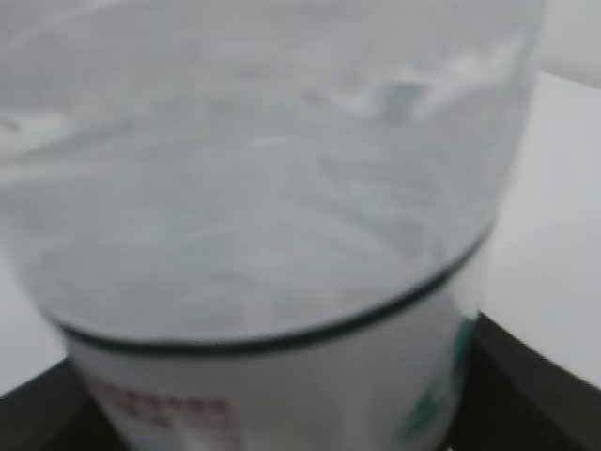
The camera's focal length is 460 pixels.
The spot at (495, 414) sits 2.9 inches from the camera.
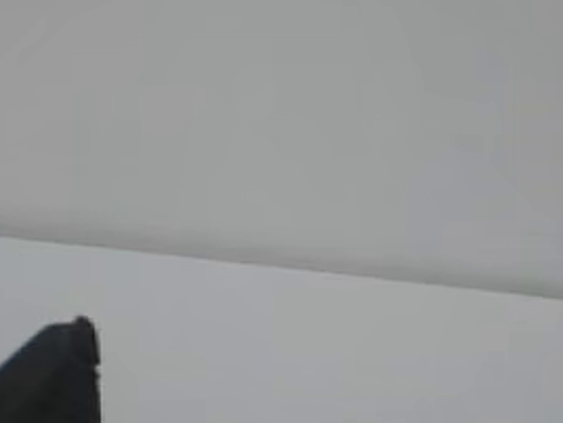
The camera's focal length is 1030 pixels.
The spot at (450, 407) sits 23.9 inches from the camera.
